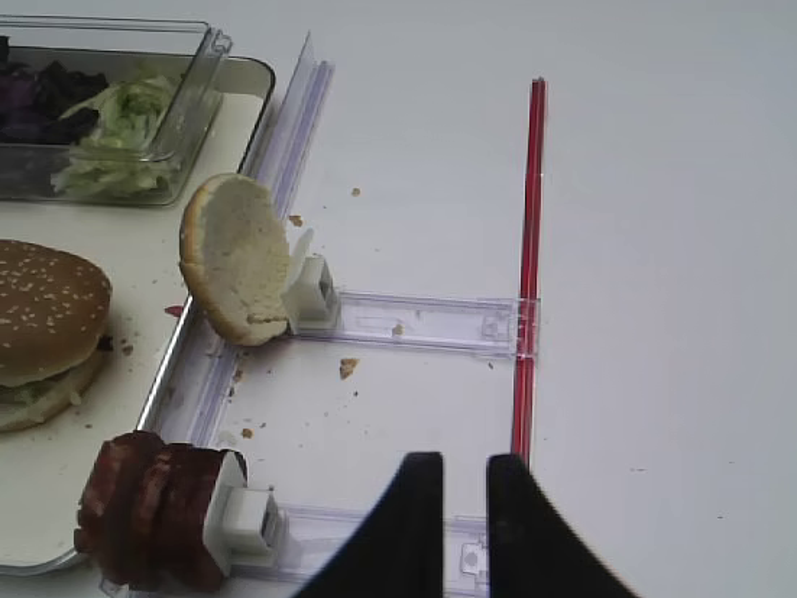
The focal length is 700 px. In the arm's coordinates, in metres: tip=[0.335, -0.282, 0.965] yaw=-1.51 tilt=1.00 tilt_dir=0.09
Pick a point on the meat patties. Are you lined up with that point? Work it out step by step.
Meat patties: at (152, 511)
Going straight down, the gripper lands: below the image
Offset right in the image ~ -0.131 m
Offset up in the image ~ 0.059 m
Image right, in the arm's axes = (cos(yaw), sin(yaw)) = (cos(-1.51), sin(-1.51)) = (0.061, -0.998)
Image up, in the arm's axes = (-sin(yaw), cos(yaw)) = (0.998, 0.061)
Move = offset right * image right + offset up * image up = -0.131 * (0.061, -0.998) + 0.059 * (0.998, 0.061) = (0.051, 0.134) m
New position = tip + move = (0.335, -0.282) + (0.051, 0.134) = (0.386, -0.148) m
Distance to move = sqrt(0.051**2 + 0.134**2) = 0.143 m
Lined up (within 0.02 m)? 0.143 >= 0.02, so no
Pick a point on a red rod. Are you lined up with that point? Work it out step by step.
Red rod: at (531, 265)
Going straight down, the gripper lands: below the image
Offset right in the image ~ 0.031 m
Offset up in the image ~ 0.235 m
Image right, in the arm's axes = (cos(yaw), sin(yaw)) = (cos(-1.51), sin(-1.51)) = (0.061, -0.998)
Image up, in the arm's axes = (-sin(yaw), cos(yaw)) = (0.998, 0.061)
Move = offset right * image right + offset up * image up = 0.031 * (0.061, -0.998) + 0.235 * (0.998, 0.061) = (0.236, -0.017) m
New position = tip + move = (0.335, -0.282) + (0.236, -0.017) = (0.571, -0.299) m
Distance to move = sqrt(0.236**2 + (-0.017)**2) = 0.237 m
Lined up (within 0.02 m)? 0.237 >= 0.02, so no
